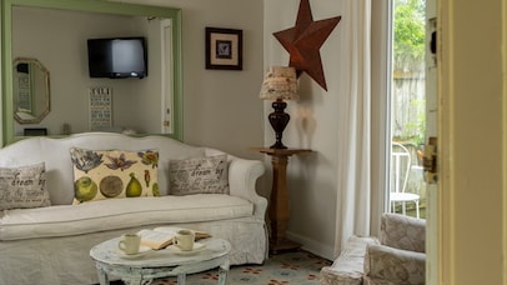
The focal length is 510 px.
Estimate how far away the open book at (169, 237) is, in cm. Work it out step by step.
Endpoints: (140, 245), (210, 235)
True span: about 35.8 cm
Span in pixels = sqrt((210 - 140)^2 + (245 - 235)^2) = 71 px
Distance = focal length * true span / span in pixels = 510 * 35.8 / 71 = 257.2 cm
